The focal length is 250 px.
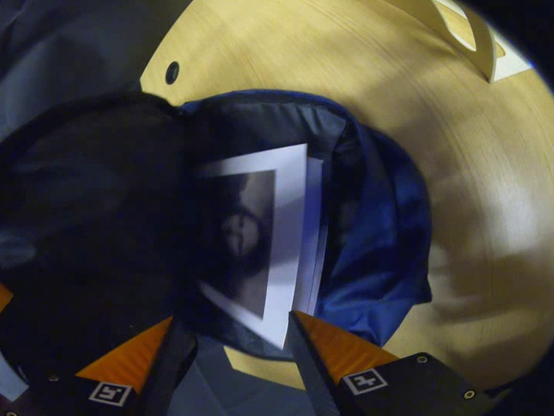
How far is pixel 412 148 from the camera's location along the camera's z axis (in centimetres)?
18.2

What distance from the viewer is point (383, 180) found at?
16.8 centimetres

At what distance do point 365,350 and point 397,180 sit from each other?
138mm

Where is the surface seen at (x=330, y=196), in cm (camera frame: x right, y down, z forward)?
(4.4, -1.0, 19.5)

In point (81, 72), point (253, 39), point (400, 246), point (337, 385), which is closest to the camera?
point (337, 385)

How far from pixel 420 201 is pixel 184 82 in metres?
0.394

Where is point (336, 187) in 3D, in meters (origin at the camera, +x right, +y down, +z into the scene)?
(0.049, -0.019, 0.195)

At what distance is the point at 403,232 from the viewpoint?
0.174m

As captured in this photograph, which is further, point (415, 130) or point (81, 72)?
point (81, 72)

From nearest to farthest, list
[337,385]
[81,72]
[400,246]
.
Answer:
[337,385] → [400,246] → [81,72]

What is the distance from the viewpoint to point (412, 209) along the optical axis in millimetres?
171

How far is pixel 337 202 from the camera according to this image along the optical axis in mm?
196

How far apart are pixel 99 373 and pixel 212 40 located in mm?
428

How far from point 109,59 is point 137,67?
0.083m

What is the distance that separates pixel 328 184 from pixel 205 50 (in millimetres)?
307

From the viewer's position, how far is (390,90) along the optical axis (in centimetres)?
17.5

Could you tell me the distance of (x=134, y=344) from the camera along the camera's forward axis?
0.086 metres

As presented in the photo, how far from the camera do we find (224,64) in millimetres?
283

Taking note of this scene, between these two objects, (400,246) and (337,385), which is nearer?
(337,385)

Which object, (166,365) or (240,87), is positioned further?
(240,87)

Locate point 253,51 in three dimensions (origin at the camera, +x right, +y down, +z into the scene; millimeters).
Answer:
(-14, -220, 247)

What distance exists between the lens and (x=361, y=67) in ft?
0.601

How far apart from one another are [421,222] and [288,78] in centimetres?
20.4
